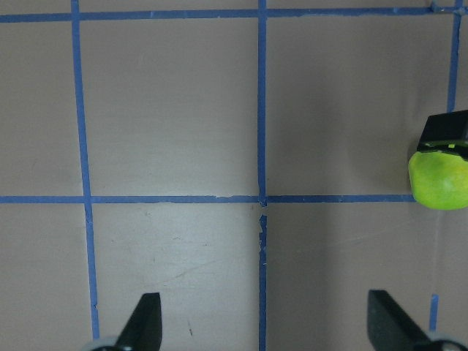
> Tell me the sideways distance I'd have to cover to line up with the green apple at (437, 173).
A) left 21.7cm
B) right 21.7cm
B
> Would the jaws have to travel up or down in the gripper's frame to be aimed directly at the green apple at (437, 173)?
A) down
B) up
B
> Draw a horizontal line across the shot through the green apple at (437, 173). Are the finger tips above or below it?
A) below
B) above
A
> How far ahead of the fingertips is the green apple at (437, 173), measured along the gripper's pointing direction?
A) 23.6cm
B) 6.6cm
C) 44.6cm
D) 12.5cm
A
